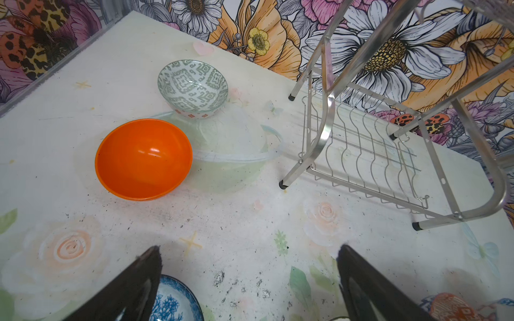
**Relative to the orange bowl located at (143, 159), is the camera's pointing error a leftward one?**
no

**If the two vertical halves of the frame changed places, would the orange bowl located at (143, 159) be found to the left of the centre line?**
no

